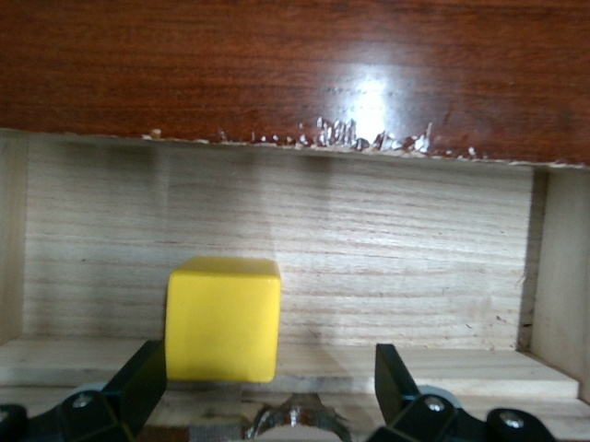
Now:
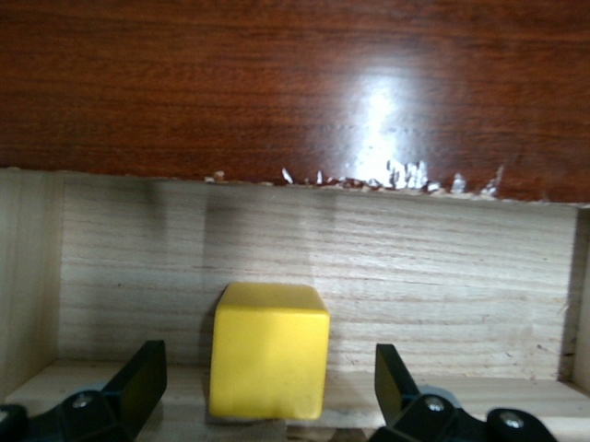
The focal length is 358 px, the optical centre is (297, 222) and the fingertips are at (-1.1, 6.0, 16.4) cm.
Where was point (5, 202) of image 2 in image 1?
out of view
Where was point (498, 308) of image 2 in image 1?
[457, 280]
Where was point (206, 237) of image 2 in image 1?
[169, 212]
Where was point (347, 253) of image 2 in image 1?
[307, 227]
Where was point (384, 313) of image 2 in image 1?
[346, 286]
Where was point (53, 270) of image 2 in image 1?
[17, 245]
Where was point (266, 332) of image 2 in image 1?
[219, 297]
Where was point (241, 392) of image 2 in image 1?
[196, 357]
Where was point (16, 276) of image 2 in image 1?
out of view
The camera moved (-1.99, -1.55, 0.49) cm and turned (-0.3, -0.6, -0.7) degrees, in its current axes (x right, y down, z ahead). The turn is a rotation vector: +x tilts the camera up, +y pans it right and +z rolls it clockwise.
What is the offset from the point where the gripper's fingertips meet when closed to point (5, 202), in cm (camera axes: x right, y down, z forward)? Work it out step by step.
In image 1: out of view, so can't triangulate
Depth ≈ 15.1 cm
Right of the camera ≈ -12.5 cm
Down from the camera ≈ -0.9 cm
From the fingertips = (right, down, depth) − fingertips = (-12.5, -0.9, 15.1) − (-1.1, 6.0, 16.4) = (-11.4, -6.9, -1.3) cm
If I closed now, would that point be between the fingertips? no
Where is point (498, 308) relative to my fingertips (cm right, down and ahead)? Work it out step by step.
In image 1: (457, 280)
Lens distortion: small
Corrected for the turn = (457, 280) rotated by (0.3, 0.6, 0.7) degrees = (461, 280)
Shift in x = 461 − 498 = -37 px
Pixels from centre = 461 − 297 = 164 px
Depth = (focal length × move right − pixels from centre × move ahead) / shift = (358 × (-1.99) − 164 × 0.49) / (-37) = (-712.42 − 80.36) / (-37) = -792.78 / (-37) = 21.4 cm
Right of the camera = (x − centre x) × depth / focal length = (498 − 297) × 21.4 / 358 = 12.0 cm
Down from the camera = (y − centre y) × depth / focal length = (308 − 222) × 21.4 / 358 = 5.1 cm
From the fingertips = (right, down, depth) − fingertips = (12.0, 5.1, 21.4) − (-1.1, 6.0, 16.4) = (13.1, -0.9, 5.0) cm
If I closed now, would that point be between the fingertips? no
